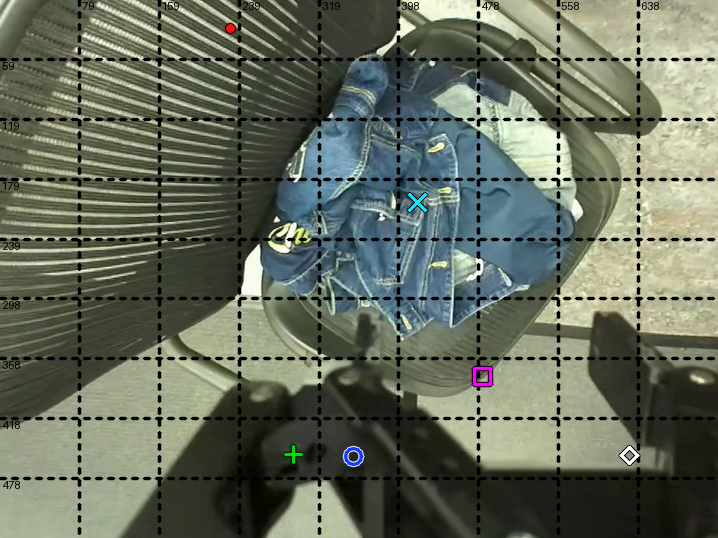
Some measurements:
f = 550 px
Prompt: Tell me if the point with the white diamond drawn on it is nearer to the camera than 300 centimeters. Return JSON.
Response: {"value": true}

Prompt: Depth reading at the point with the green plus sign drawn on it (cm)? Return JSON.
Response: {"value_cm": 11.6}

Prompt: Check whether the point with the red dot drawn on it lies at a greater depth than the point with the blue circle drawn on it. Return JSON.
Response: {"value": true}

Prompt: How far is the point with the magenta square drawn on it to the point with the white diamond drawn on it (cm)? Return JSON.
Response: {"value_cm": 84.6}

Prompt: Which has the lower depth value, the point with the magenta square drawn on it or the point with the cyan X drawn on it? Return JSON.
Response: {"value": "point with the cyan X drawn on it"}

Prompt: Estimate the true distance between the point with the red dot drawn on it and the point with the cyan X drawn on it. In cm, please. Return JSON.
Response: {"value_cm": 33.9}

